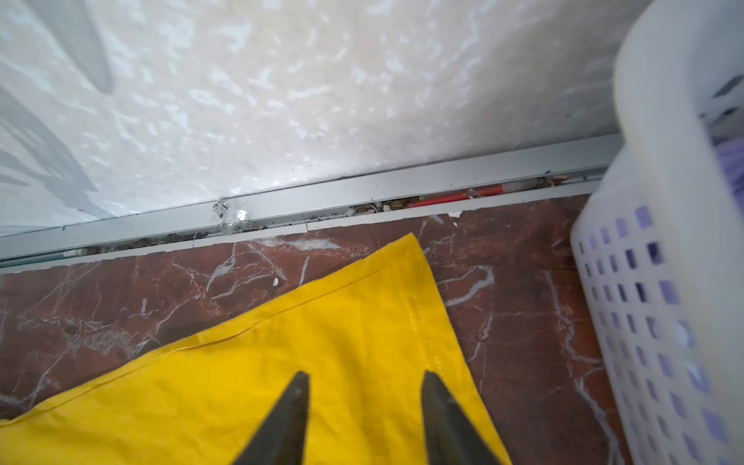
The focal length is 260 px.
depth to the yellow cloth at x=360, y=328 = 16.0 cm
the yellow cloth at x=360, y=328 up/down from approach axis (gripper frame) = down 3.2 cm
